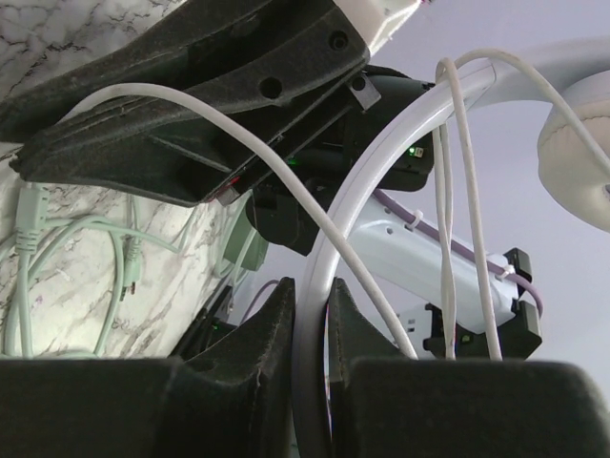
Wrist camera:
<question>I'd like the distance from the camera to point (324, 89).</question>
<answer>0.16 meters</answer>
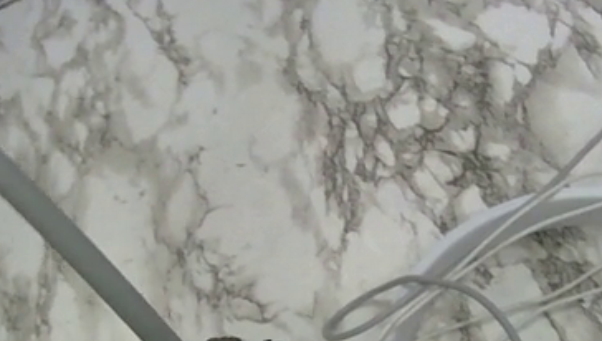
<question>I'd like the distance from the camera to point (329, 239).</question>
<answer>0.46 meters</answer>
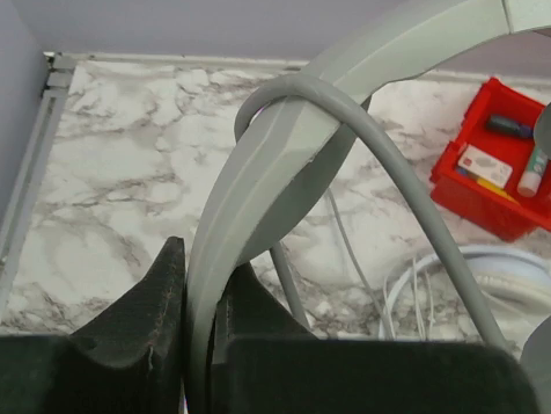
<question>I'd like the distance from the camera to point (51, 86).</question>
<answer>0.67 meters</answer>
